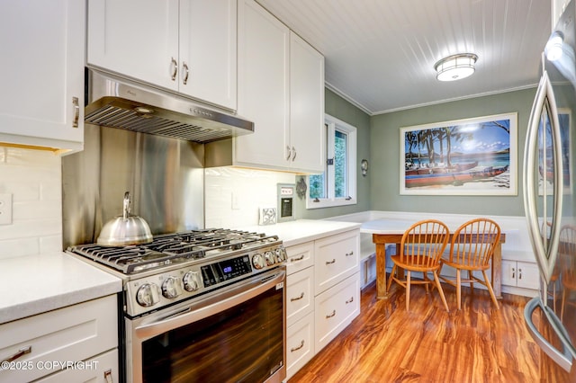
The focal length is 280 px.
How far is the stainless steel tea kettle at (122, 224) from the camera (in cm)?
135.7
